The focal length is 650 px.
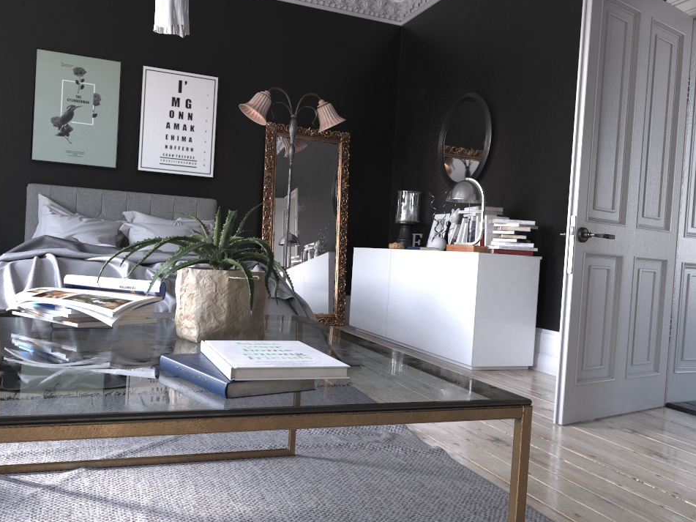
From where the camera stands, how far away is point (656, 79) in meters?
3.75

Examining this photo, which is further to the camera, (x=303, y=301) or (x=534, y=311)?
(x=534, y=311)

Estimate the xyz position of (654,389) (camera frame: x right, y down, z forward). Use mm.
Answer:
(1835, 771, 3874)

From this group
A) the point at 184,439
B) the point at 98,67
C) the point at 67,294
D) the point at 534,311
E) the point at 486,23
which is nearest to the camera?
the point at 67,294

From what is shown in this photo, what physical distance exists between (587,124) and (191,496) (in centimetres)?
258

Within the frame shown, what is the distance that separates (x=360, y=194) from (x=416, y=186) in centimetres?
74

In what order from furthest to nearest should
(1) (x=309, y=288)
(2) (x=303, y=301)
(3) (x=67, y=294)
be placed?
(1) (x=309, y=288), (2) (x=303, y=301), (3) (x=67, y=294)

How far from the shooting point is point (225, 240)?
1.70 m

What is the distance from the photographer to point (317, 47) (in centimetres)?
731

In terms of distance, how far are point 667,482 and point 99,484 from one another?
6.97ft

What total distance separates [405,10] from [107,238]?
4.22 metres

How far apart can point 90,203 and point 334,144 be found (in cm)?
269

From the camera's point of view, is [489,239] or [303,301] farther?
[489,239]

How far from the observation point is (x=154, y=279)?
162cm

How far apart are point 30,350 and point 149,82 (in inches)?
224

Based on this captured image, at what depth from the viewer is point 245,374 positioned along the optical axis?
111cm

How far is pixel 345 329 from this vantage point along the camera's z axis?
6.99 metres

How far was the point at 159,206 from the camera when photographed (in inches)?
258

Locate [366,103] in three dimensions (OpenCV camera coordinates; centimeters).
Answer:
(21, -182, 755)

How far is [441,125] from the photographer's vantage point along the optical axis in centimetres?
668

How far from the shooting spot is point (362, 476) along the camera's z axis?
2370 millimetres

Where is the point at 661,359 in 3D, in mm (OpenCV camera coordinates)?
(1894, 592, 3908)

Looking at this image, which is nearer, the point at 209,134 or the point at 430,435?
the point at 430,435
